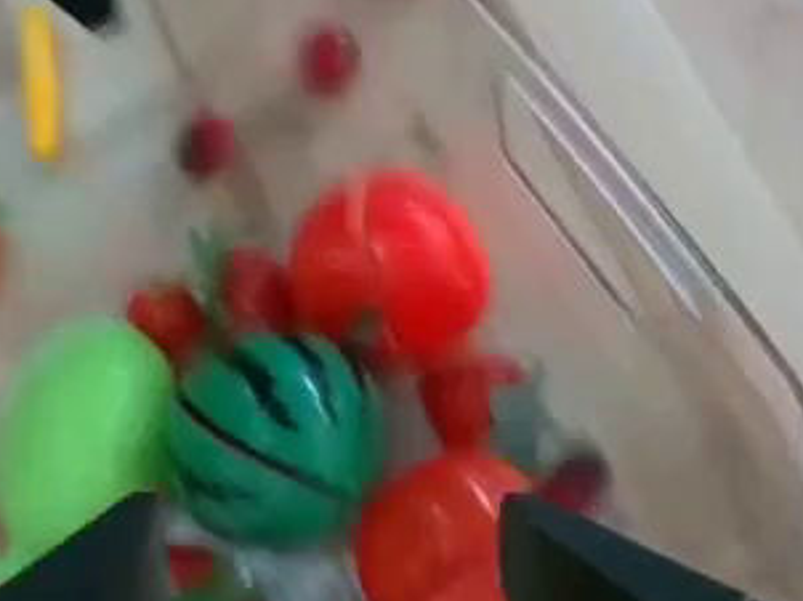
[INFO] width of the striped watermelon in scene: 2.3 inches.
[INFO] straight-line distance the lime-green fruit at (x=78, y=434) to the striped watermelon at (x=275, y=434): 2.4 inches.
[INFO] the lime-green fruit camera depth: 9.6 inches.
